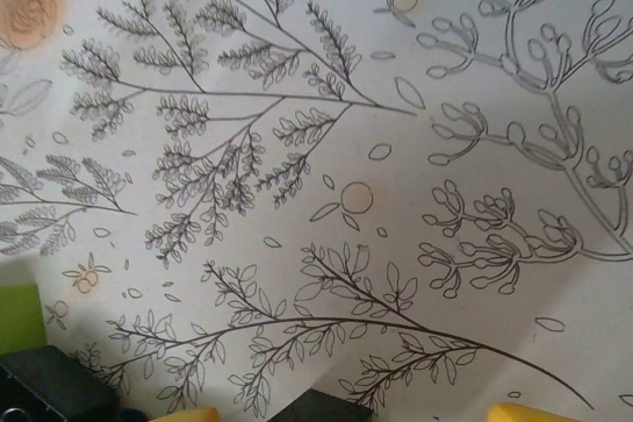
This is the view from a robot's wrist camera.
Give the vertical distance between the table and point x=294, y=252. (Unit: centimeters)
0.0 cm
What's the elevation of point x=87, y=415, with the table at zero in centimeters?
1.8 cm
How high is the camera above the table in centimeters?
12.0 cm
